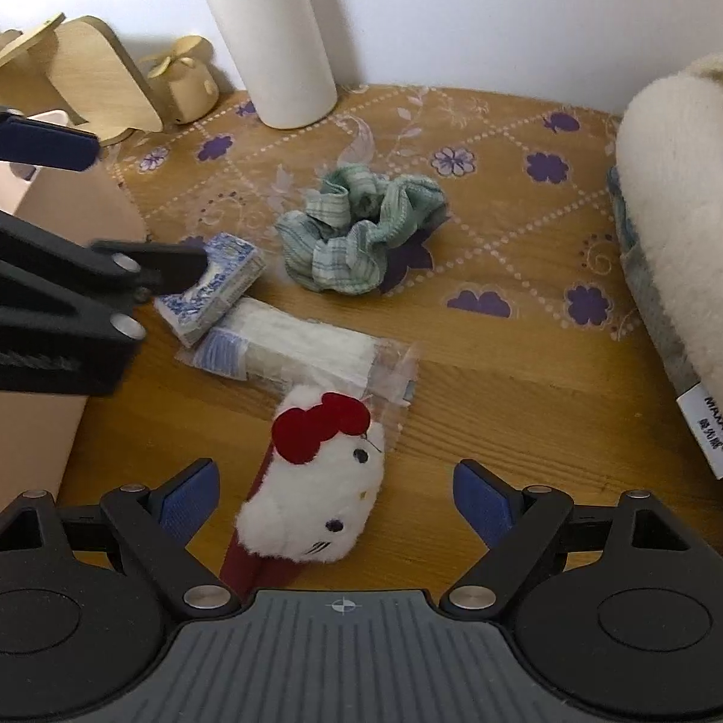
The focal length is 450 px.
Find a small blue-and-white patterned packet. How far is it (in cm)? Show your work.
Location: (215, 287)
Opposite edges: (171, 329), (248, 242)
Span in the image = √((248 - 171)² + (329 - 242)²) = 116 px
True span ≈ 6.2 cm
Distance from the camera = focal length × true span / span in the image = 450 × 6.2 / 116 = 24.1 cm
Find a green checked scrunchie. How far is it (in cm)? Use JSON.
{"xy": [363, 236], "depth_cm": 21.1}
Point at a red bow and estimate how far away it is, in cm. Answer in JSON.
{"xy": [301, 435], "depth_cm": 16.3}
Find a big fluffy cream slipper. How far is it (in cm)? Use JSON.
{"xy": [718, 278], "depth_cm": 11.7}
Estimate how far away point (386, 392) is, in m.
0.202
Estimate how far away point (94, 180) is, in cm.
21.4
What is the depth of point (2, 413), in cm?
17.6
